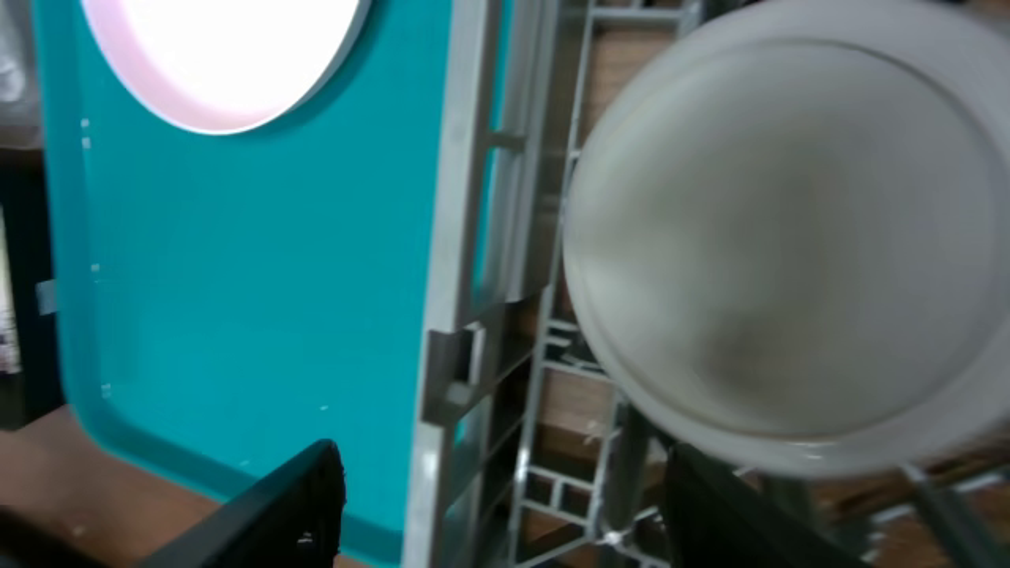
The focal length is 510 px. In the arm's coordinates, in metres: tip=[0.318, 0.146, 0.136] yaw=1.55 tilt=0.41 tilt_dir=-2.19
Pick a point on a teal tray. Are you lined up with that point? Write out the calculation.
Teal tray: pixel (240, 242)
Going straight down, the gripper lands at: (611, 301)
Error right in the image ≈ -0.214 m
Error up in the image ≈ 0.017 m
Image right, in the arm's axes = (cos(yaw), sin(yaw)) = (cos(1.55), sin(1.55)) = (0.021, 1.000)
Image up, in the arm's axes = (-sin(yaw), cos(yaw)) = (-1.000, 0.021)
Move = error right * image right + error up * image up = -0.214 * (0.021, 1.000) + 0.017 * (-1.000, 0.021) = (-0.021, -0.214) m
Target = tip + move = (0.318, 0.146) + (-0.021, -0.214) = (0.297, -0.068) m
Distance to move = sqrt((-0.021)^2 + (-0.214)^2) = 0.215 m
Lined up (within 0.02 m)? 0.215 >= 0.02, so no
